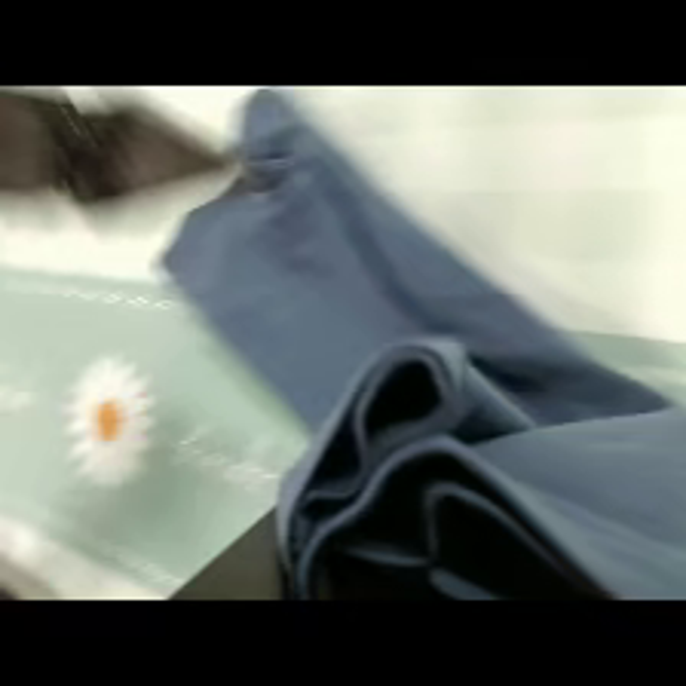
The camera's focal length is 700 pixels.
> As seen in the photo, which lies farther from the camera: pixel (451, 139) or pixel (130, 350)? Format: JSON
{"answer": "pixel (130, 350)"}
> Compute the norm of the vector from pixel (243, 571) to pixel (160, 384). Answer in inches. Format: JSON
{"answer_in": 18.9}
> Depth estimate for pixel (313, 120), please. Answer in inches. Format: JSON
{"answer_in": 20.5}
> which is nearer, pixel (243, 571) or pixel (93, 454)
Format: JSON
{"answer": "pixel (243, 571)"}
